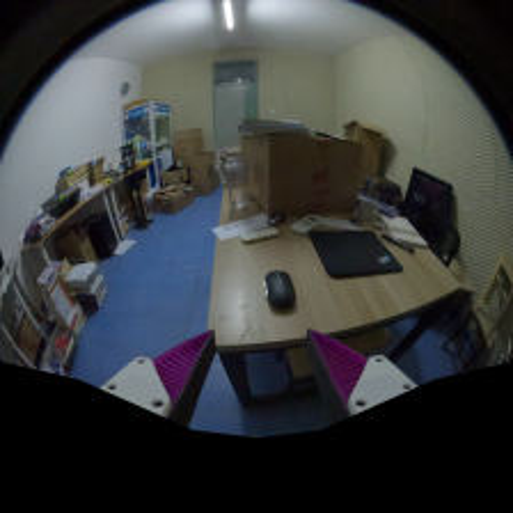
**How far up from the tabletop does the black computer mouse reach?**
The black computer mouse stands 1.3 inches high.

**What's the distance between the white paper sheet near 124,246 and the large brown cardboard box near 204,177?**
From the white paper sheet near 124,246 to the large brown cardboard box near 204,177 it is 69.6 inches.

